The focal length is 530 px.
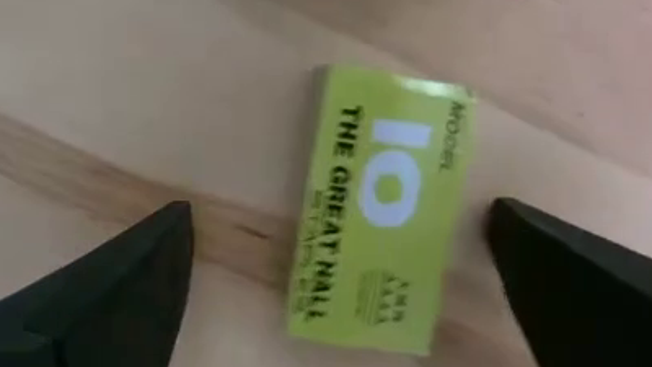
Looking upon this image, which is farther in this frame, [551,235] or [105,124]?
[105,124]

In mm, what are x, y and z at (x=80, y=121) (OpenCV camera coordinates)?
(-52, -13, 109)

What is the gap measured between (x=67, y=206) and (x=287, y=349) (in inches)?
2.22

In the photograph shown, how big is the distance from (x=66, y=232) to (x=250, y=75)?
0.170 feet

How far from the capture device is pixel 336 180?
0.097 meters

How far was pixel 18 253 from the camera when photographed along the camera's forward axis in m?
0.113

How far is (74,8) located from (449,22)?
0.077 meters

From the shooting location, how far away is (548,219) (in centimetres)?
9.6

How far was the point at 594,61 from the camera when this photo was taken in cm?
10.9

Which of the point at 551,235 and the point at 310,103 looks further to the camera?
the point at 310,103

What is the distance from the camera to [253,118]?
4.31 inches

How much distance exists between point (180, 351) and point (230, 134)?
0.160 ft

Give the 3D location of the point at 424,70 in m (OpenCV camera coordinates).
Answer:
(0.020, -0.023, 0.109)

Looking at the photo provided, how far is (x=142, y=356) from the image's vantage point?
0.081 m

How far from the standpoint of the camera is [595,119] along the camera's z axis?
0.365ft

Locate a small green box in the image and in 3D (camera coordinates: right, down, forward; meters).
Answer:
[383,216], at (0.010, 0.006, 0.098)

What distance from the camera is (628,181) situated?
0.114m
